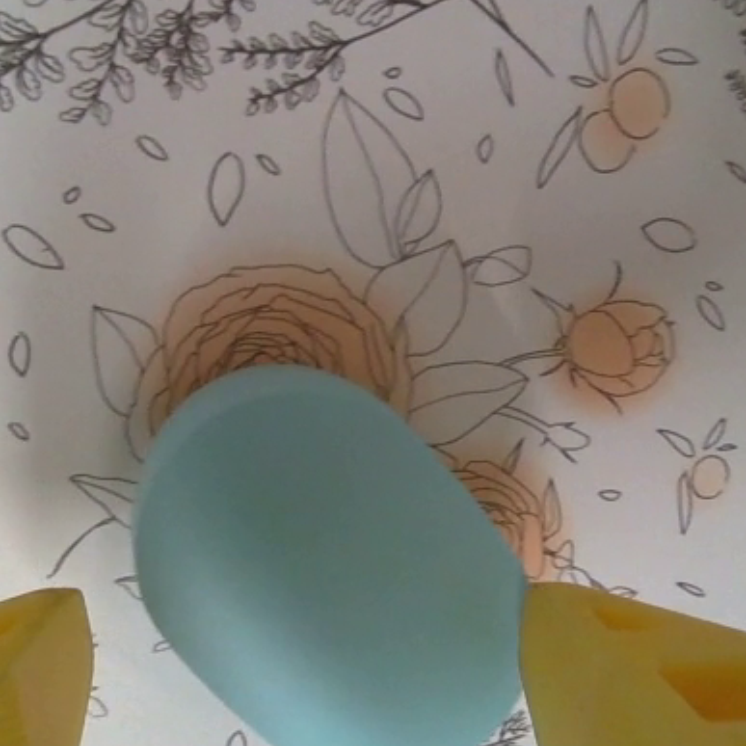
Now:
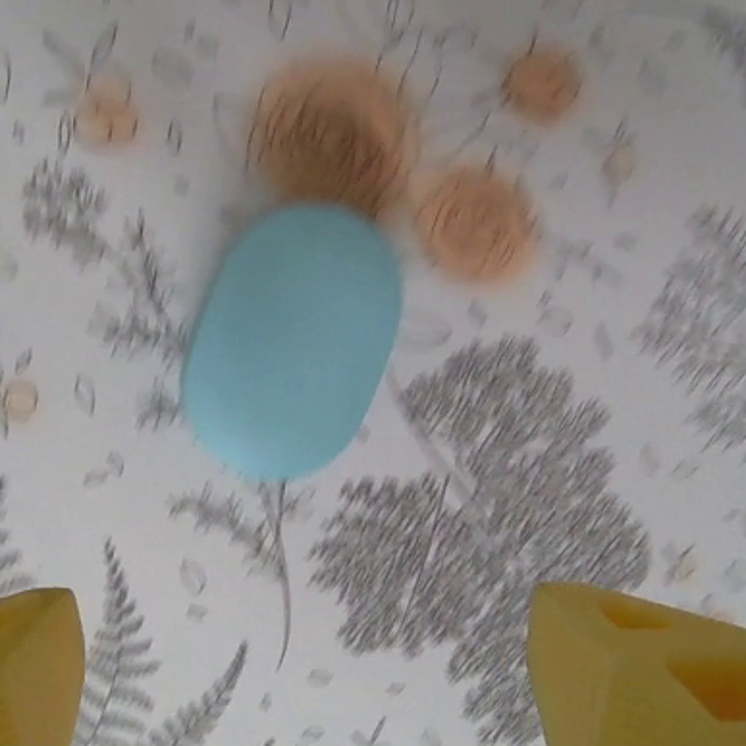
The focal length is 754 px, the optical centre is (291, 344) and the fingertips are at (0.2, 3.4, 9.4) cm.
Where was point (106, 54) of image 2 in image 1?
out of view
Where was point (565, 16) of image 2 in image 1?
[669, 258]
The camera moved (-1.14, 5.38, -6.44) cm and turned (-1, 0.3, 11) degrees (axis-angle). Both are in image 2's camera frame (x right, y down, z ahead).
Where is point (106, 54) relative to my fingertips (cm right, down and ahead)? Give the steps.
Same point in image 1: out of view, so can't triangulate
Depth by eye: about 16.4 cm
Right of the camera = (x - centre x) * depth / focal length = (106 - 291) * 16.4 / 754 = -4.0 cm
Down from the camera = (y - centre y) * depth / focal length = (54 - 344) * 16.4 / 754 = -6.3 cm
Offset = (right, down, depth) - fingertips = (-4.0, -6.3, 16.4) - (0.2, 3.4, 9.4) = (-4.2, -9.7, 7.0) cm
Between the fingers? no
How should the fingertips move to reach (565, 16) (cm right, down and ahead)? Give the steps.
Same point in image 1: (669, 258)
Lens distortion: small
With the camera's turn undone = (669, 258) rotated by (1, -0.3, -11) degrees = (641, 175)
Shift in y = 175 - 16 = 159 px
Pixels from centre = 175 - 344 = -169 px
Depth = (focal length * move down - pixels from centre * move ahead) / shift = (754 * 5.38 - (-169) * (-6.44)) / 159 = (4056.52 - 1088.36) / 159 = 2968.16 / 159 = 18.7 cm
Right of the camera = (x - centre x) * depth / focal length = (565 - 291) * 18.7 / 754 = 6.8 cm
Down from the camera = (y - centre y) * depth / focal length = (16 - 344) * 18.7 / 754 = -8.1 cm
Offset = (right, down, depth) - fingertips = (6.8, -8.1, 18.7) - (0.2, 3.4, 9.4) = (6.6, -11.5, 9.3) cm
Between the fingers? no
